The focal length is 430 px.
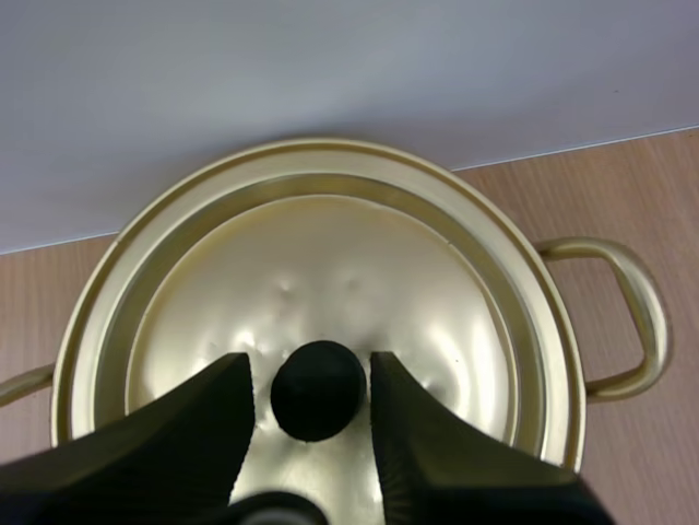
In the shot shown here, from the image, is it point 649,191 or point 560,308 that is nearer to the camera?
point 560,308

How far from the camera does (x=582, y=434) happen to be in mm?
135

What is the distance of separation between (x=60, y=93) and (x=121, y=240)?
49mm

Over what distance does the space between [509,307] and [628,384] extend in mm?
40

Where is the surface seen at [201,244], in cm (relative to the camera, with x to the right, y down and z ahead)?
(-5.6, -0.6, 15.2)

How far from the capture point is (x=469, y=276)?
0.483ft

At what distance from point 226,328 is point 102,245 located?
0.412 ft

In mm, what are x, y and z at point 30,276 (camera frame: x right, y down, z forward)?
(-174, 8, 224)

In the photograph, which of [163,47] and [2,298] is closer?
[163,47]

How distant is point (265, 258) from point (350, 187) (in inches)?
1.53

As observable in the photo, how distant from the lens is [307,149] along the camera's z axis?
0.149 meters

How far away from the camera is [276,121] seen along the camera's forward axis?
14.4 cm

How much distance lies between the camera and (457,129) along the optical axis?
0.175 metres

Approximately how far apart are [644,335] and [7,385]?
7.78 inches

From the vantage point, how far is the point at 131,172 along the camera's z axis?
16.2 centimetres

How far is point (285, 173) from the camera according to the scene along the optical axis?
0.482ft

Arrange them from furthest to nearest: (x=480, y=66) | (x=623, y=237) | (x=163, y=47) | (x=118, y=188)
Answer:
(x=623, y=237)
(x=118, y=188)
(x=480, y=66)
(x=163, y=47)

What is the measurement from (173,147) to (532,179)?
17.4cm

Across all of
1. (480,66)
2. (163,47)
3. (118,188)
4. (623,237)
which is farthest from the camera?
(623,237)

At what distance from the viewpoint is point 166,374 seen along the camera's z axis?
145mm

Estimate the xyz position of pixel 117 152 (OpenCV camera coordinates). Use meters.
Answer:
(-0.083, -0.038, 0.145)

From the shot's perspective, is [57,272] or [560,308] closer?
[560,308]

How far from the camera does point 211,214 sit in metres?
0.150
